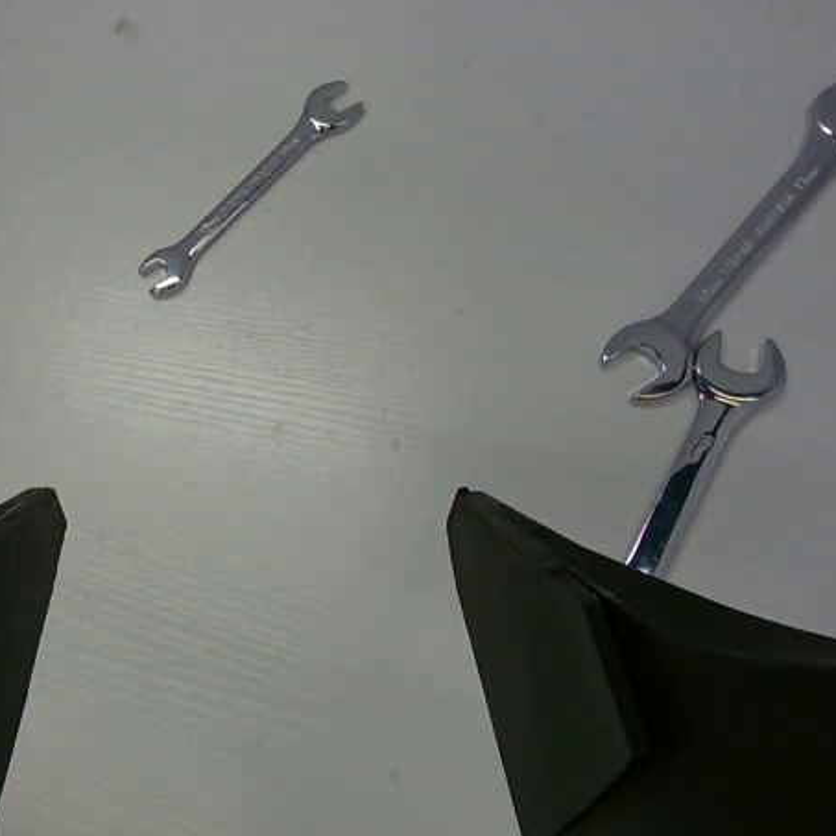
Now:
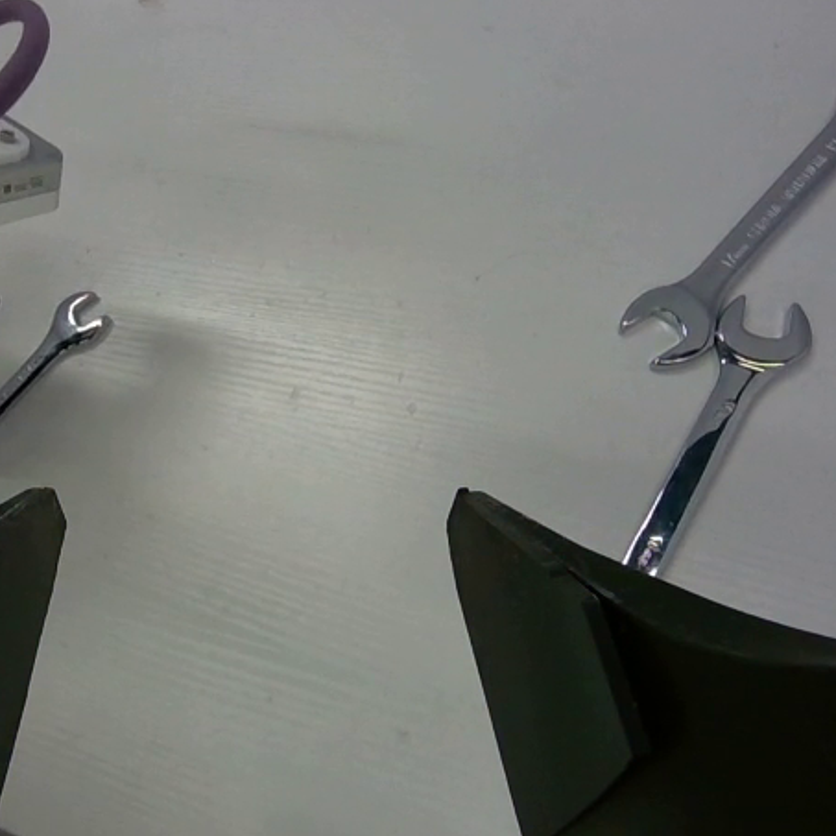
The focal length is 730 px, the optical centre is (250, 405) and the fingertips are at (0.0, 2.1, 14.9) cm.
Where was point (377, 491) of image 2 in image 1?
[364, 528]
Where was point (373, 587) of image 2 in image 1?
[362, 626]
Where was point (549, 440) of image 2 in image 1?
[533, 473]
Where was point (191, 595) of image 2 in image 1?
[174, 635]
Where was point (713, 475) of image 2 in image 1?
[694, 510]
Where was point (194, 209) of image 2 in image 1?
[173, 240]
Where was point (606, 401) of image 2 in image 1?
[588, 435]
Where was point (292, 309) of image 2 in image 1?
[274, 342]
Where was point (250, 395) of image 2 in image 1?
[232, 430]
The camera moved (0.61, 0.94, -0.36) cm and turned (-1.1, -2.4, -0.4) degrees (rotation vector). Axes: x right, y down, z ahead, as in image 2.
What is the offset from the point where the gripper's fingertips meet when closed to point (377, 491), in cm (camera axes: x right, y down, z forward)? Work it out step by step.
In image 1: (364, 528)
Lens distortion: small
Without the rotation = (364, 528) rotated by (1.1, 2.4, 0.4) degrees = (394, 515)
Disparity in y = 515 - 491 = 24 px
Pixels from centre = 515 - 405 = 110 px
Depth = (focal length * move down - pixels from centre * move ahead) / disparity = (730 * 0.94 - 110 * (-0.36)) / 24 = (686.2 - (-39.6)) / 24 = 725.8 / 24 = 30.2 cm
Right of the camera = (x - centre x) * depth / focal length = (377 - 250) * 30.2 / 730 = 5.3 cm
Down from the camera = (y - centre y) * depth / focal length = (491 - 405) * 30.2 / 730 = 3.6 cm
From the fingertips = (right, down, depth) - fingertips = (5.3, 3.6, 30.2) - (0.0, 2.1, 14.9) = (5.3, 1.5, 15.3) cm
Would the fingertips close on that exact spot? no
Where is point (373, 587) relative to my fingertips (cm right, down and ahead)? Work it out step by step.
In image 1: (362, 626)
Lens distortion: small
Without the rotation = (362, 626) rotated by (1.1, 2.4, 0.4) degrees = (391, 613)
Disparity in y = 613 - 587 = 26 px
Pixels from centre = 613 - 405 = 208 px
Depth = (focal length * move down - pixels from centre * move ahead) / disparity = (730 * 0.94 - 208 * (-0.36)) / 26 = (686.2 - (-74.88)) / 26 = 761.08 / 26 = 29.3 cm
Right of the camera = (x - centre x) * depth / focal length = (373 - 250) * 29.3 / 730 = 4.9 cm
Down from the camera = (y - centre y) * depth / focal length = (587 - 405) * 29.3 / 730 = 7.3 cm
From the fingertips = (right, down, depth) - fingertips = (4.9, 7.3, 29.3) - (0.0, 2.1, 14.9) = (4.9, 5.2, 14.4) cm
Would the fingertips close on that exact spot? no
